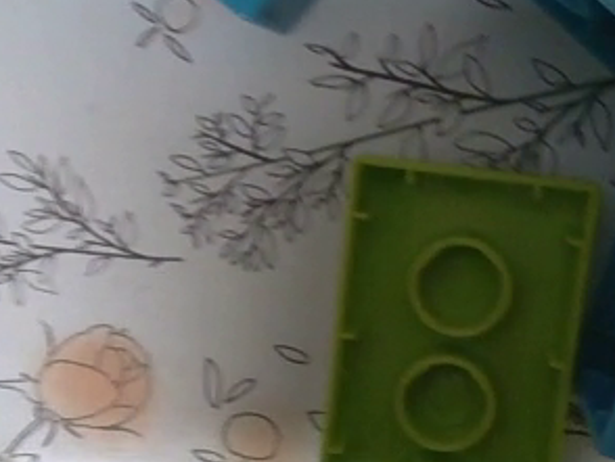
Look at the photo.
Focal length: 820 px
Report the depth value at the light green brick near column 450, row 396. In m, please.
0.110m.
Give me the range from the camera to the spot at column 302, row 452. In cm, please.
12.5cm.
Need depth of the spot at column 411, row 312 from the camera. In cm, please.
11.1cm.
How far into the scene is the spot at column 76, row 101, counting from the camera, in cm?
12.5cm.
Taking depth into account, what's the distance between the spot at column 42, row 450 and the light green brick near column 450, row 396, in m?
0.067m.
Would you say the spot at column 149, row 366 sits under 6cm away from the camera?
No.
